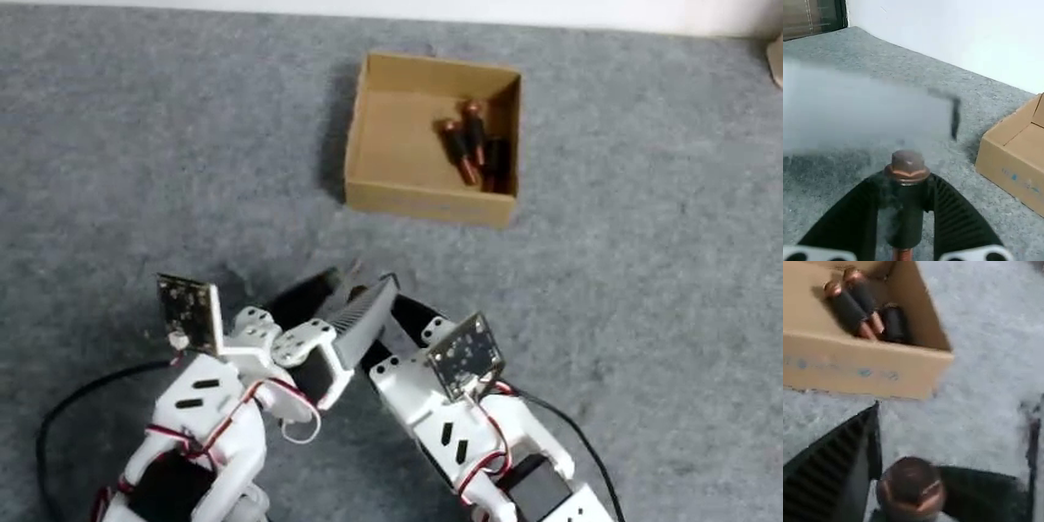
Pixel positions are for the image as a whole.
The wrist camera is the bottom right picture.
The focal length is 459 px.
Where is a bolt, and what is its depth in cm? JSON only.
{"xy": [909, 488], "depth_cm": 13.6}
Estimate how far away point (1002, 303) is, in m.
0.55
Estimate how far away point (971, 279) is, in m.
0.56
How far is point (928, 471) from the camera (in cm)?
14.2
